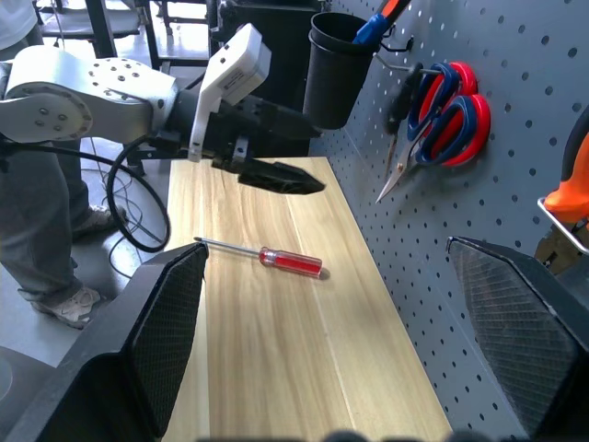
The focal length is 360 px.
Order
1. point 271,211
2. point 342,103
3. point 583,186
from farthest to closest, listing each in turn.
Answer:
point 271,211, point 342,103, point 583,186

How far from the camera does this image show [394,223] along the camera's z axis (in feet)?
1.53

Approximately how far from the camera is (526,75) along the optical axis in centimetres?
25.4

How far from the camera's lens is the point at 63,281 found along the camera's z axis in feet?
3.34

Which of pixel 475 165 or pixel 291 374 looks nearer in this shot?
pixel 475 165

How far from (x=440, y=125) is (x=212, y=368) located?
32.5 cm

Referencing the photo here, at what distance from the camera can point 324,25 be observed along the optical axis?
0.43 metres

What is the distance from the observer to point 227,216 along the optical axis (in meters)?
0.56

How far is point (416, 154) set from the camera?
351mm

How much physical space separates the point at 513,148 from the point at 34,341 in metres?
1.29

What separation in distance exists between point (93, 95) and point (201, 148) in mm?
87

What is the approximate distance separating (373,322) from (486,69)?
0.963 ft

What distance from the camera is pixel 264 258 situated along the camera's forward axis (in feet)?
1.61

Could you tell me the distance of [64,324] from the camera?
43.44 inches

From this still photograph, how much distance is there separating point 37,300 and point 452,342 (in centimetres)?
113.8

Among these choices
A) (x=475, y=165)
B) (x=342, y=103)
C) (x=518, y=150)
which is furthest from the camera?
(x=342, y=103)

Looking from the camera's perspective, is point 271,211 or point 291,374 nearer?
point 291,374

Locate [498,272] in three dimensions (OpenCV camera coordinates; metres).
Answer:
(0.047, 0.011, 0.081)

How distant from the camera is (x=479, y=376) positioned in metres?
0.33

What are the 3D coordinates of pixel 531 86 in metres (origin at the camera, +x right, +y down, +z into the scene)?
(0.168, -0.094, 0.250)

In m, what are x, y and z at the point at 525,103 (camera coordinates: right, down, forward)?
(0.167, -0.083, 0.255)

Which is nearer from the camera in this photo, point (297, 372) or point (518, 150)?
point (518, 150)

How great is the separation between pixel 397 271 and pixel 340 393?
6.51 inches
